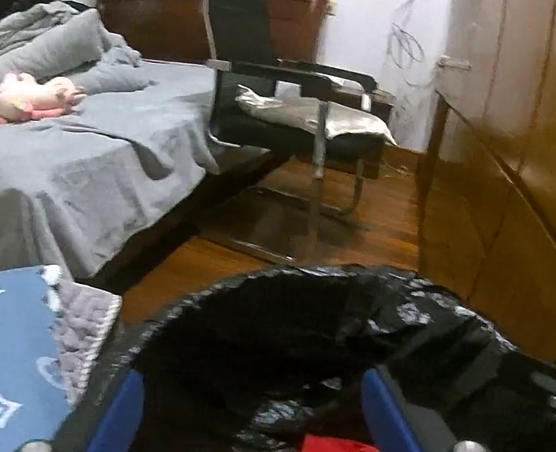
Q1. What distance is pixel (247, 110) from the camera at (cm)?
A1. 129.8

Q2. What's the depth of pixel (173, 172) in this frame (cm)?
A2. 117.0

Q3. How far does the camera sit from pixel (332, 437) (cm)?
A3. 33.9

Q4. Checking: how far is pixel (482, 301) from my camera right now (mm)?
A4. 624

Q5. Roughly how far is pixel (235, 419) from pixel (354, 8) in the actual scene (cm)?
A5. 250.5

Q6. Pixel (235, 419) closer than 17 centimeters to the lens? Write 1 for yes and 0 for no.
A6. 0

